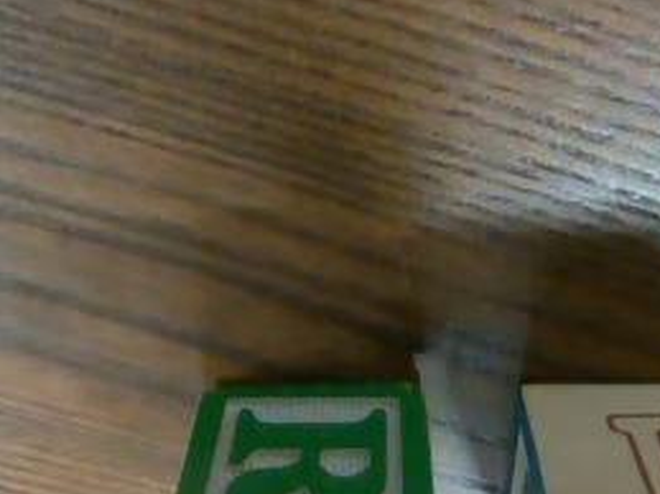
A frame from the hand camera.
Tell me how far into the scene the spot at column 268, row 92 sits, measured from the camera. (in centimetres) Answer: 8.9
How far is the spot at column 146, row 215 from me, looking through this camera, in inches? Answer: 3.8
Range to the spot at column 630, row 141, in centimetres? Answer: 9.0
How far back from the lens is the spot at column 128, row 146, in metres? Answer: 0.093
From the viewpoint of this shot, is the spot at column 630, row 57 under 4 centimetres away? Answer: no
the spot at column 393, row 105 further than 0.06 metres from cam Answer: yes
